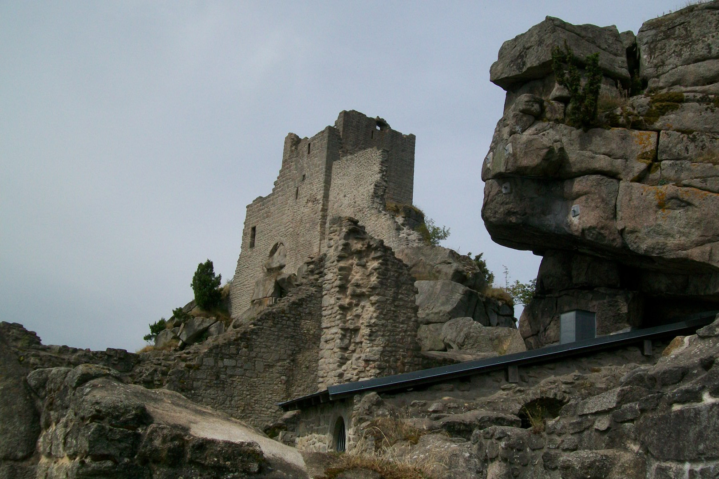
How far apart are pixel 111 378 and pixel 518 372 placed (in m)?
7.68

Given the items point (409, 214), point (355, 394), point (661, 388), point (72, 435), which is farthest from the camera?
point (409, 214)

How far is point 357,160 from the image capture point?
101ft

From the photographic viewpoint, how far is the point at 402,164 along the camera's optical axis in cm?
3397

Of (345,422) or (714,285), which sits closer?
(345,422)

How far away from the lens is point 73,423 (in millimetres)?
4473

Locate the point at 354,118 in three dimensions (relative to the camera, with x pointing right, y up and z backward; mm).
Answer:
(-233, 6071, -34438)

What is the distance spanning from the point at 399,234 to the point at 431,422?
17.5m

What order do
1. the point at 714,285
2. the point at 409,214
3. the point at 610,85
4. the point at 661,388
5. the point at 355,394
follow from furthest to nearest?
the point at 409,214
the point at 610,85
the point at 714,285
the point at 355,394
the point at 661,388

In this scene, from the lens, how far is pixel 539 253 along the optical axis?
1698 centimetres

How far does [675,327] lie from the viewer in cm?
1169

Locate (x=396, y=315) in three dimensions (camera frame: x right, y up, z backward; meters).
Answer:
(0.76, -1.58, -14.34)

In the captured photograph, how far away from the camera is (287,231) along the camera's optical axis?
1339 inches

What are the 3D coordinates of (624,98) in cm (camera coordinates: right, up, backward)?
(586, 312, -1525)

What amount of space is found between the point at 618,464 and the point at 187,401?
3469 millimetres

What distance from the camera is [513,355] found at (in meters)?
11.1

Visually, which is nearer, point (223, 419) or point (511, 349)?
point (223, 419)

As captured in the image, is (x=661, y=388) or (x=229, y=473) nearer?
(x=229, y=473)

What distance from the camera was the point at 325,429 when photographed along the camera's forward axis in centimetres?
1177

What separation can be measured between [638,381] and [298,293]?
1163 centimetres

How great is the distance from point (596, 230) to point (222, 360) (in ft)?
28.4

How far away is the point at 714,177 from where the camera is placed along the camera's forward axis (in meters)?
12.9

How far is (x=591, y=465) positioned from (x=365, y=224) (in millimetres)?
23541
